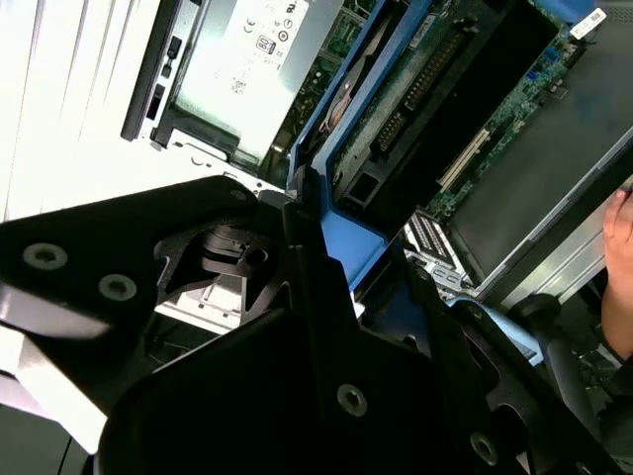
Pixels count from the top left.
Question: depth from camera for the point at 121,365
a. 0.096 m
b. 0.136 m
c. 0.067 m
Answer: c

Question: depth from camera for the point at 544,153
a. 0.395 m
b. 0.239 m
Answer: a

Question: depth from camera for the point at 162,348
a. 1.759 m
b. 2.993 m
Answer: a

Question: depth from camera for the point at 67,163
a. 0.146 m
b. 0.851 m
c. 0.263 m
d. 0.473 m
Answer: d

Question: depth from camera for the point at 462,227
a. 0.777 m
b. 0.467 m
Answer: b

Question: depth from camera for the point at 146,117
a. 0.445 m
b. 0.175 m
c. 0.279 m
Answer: c

